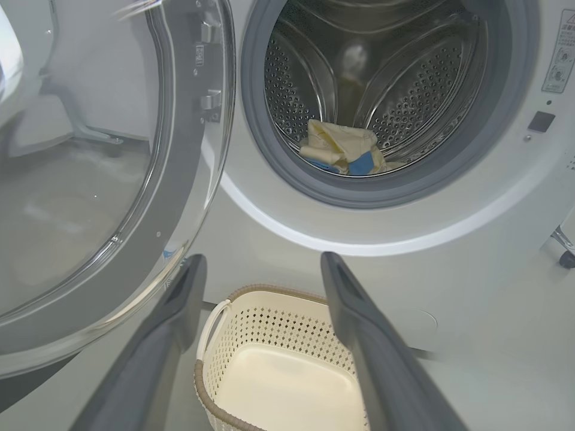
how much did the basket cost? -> i can't tell the basket's price from the photo.
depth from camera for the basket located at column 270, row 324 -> 49.2 centimeters
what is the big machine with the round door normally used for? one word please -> laundry
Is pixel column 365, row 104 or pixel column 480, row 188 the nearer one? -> pixel column 480, row 188
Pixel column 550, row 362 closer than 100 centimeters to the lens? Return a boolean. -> true
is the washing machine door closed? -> no, it's open
